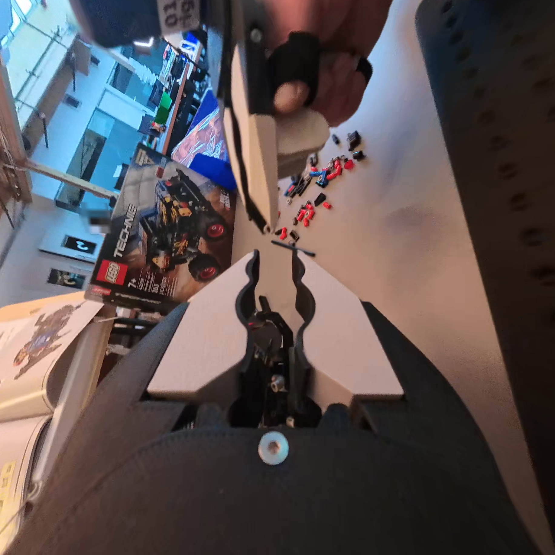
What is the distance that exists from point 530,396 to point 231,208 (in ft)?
1.55

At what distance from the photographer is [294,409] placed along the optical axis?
0.661 feet

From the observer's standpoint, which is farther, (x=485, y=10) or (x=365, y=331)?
(x=485, y=10)

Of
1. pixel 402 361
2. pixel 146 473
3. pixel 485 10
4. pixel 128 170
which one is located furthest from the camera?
pixel 128 170

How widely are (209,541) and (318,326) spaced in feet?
0.19

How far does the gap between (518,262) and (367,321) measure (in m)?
0.10

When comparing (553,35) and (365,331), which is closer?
(365,331)

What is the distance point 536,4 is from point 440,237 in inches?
5.67

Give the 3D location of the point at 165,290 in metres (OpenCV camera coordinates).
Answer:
(-0.163, 0.018, 0.355)

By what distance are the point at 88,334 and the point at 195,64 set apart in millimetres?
2824

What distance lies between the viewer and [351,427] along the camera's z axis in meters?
0.06

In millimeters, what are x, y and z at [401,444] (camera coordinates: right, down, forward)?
(27, 36, 53)

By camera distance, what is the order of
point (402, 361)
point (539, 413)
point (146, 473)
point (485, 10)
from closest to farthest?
point (146, 473), point (402, 361), point (539, 413), point (485, 10)

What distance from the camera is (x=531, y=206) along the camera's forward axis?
0.414ft

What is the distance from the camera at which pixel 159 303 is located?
36.0cm

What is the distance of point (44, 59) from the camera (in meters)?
4.74

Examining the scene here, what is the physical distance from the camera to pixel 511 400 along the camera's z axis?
12.7 cm

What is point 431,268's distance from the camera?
0.573 feet

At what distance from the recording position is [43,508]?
0.145 ft

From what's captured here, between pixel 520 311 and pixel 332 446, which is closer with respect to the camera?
pixel 332 446

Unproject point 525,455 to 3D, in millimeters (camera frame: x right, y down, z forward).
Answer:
(120, 86, 118)

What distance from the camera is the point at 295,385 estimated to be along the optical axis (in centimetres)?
21.5

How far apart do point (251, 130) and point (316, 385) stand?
140 millimetres
